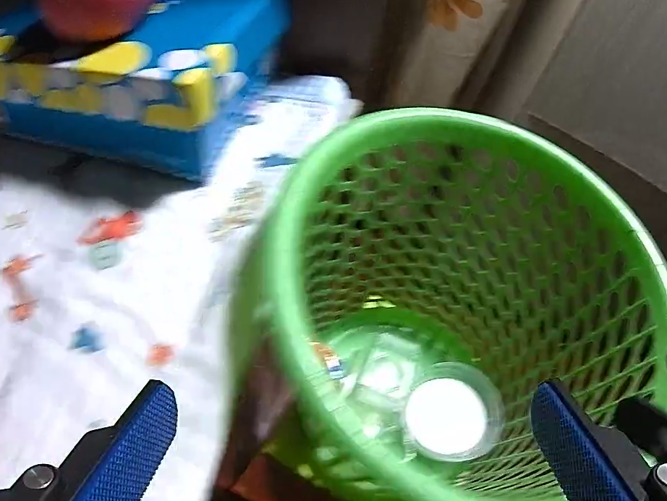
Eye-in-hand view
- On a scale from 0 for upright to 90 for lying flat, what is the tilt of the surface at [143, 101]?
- approx. 8 deg
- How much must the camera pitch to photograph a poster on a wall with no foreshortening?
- approx. 54 deg
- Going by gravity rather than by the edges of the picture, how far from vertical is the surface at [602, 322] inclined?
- approx. 12 deg
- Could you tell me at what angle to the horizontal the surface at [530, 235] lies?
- approx. 79 deg
